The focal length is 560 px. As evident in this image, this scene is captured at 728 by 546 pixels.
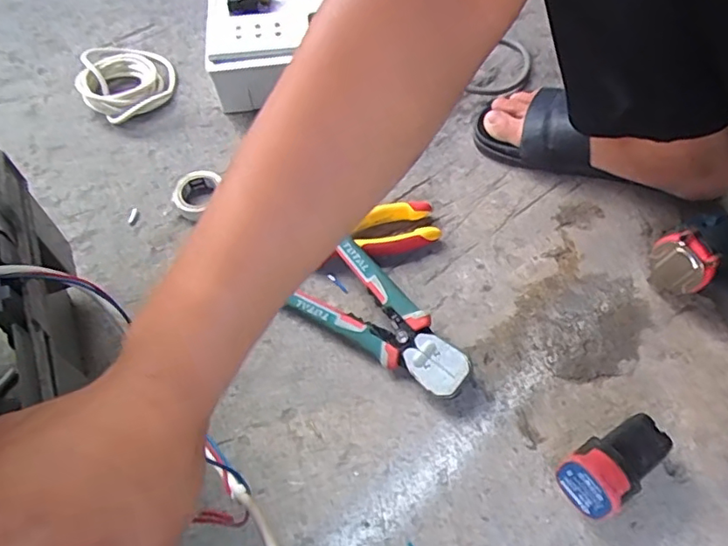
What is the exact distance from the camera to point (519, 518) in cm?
45.4

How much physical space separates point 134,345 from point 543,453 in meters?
0.356

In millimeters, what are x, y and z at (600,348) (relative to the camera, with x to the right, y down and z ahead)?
(221, 70, 524)

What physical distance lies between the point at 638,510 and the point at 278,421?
30.7cm

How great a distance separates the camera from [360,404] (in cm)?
50.6

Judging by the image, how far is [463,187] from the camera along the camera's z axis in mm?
627

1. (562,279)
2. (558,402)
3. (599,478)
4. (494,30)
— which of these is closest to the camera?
(494,30)

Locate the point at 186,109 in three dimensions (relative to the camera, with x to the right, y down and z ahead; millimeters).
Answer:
(-222, -205, 710)

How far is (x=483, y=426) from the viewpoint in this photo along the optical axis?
49.1cm

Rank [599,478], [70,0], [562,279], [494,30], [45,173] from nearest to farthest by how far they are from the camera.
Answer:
[494,30], [599,478], [562,279], [45,173], [70,0]

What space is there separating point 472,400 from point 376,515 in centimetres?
12.9

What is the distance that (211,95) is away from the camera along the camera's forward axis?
2.345 ft

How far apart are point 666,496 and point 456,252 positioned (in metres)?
0.284

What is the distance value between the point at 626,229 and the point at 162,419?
0.513 metres

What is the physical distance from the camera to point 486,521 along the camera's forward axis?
453mm

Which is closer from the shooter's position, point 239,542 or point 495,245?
point 239,542

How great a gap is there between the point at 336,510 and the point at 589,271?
335 mm

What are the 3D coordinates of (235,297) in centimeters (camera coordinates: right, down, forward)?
(-6.1, 1.2, 26.9)

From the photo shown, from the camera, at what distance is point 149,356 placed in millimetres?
260

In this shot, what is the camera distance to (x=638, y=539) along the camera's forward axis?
1.452 feet

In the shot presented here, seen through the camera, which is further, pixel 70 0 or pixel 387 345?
pixel 70 0

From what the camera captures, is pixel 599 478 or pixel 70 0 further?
pixel 70 0

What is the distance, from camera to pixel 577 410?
1.625 ft
